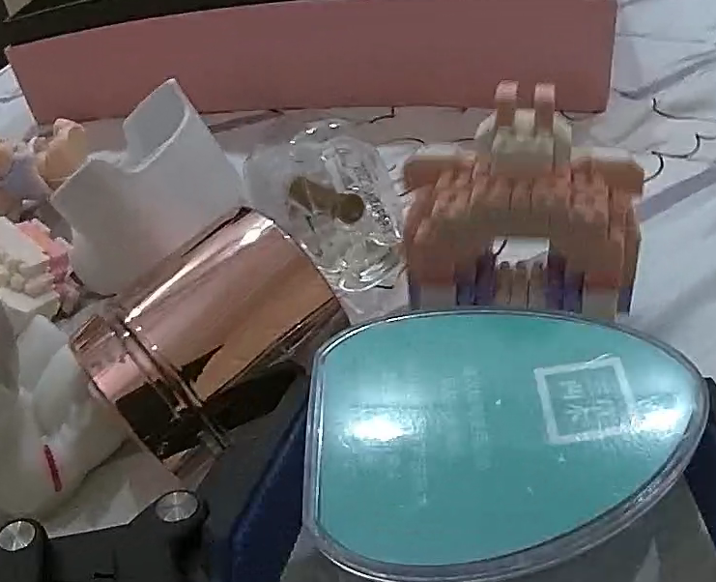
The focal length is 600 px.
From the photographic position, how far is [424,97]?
0.207 meters

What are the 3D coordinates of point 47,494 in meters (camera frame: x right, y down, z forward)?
(-0.075, 0.047, 0.120)

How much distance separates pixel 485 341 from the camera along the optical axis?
97 millimetres

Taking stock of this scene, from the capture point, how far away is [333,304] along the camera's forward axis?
12.0 centimetres

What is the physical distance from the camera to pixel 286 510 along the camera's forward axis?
3.57 inches

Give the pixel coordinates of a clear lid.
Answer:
(503, 436)

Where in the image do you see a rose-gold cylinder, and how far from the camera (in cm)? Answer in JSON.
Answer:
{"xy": [204, 330], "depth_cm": 11.1}

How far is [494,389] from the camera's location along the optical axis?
0.091m

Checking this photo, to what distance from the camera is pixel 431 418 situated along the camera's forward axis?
91mm

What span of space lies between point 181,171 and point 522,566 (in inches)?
4.65

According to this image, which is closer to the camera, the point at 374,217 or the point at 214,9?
the point at 374,217

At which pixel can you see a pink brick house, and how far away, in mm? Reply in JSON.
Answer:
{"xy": [523, 214], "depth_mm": 96}

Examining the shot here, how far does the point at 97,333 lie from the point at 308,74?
0.136 m

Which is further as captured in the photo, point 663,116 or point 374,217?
point 663,116

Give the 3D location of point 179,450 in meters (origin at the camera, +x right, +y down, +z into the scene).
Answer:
(-0.036, 0.031, 0.110)

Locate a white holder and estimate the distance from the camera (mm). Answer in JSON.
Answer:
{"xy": [146, 204], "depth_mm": 137}

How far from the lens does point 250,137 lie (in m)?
0.216

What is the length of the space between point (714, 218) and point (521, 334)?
93 mm

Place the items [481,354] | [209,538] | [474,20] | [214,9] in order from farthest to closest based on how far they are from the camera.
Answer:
[214,9], [474,20], [481,354], [209,538]

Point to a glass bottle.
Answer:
[329,204]

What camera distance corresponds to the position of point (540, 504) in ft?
0.257
